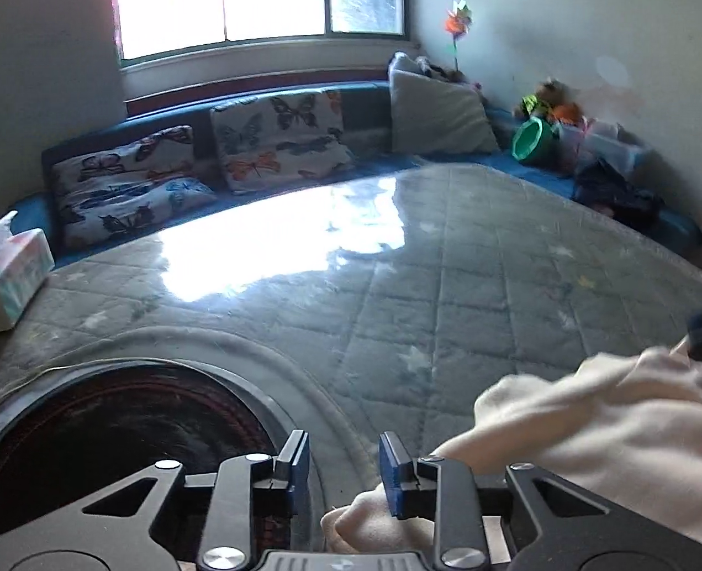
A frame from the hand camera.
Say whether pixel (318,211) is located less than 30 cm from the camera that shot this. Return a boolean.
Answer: False
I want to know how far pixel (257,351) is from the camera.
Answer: 25.4 cm.
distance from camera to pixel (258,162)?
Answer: 162.7 cm.
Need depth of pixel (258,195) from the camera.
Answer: 152.0 cm.
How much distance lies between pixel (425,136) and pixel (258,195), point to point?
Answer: 97.9 cm.
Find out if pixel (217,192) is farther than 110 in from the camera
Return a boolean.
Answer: False
